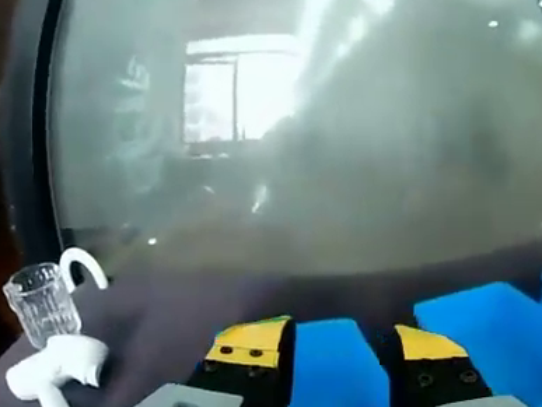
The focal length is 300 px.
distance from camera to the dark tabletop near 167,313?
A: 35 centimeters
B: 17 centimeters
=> A
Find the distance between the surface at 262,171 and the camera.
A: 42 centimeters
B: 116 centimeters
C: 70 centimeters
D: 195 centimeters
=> A
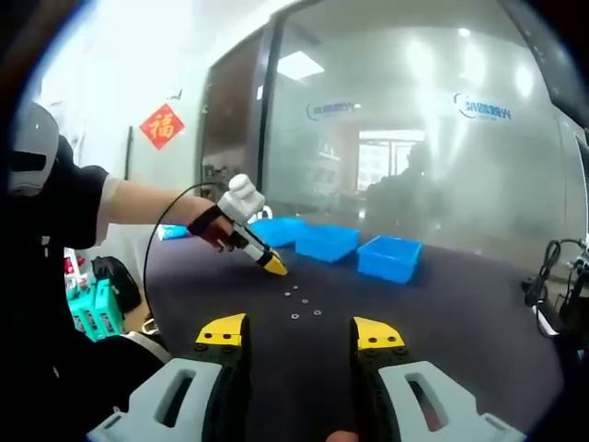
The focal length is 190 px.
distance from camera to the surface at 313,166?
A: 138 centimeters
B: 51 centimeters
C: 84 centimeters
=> C
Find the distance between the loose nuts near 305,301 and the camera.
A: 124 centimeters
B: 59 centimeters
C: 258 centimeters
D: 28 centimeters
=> D
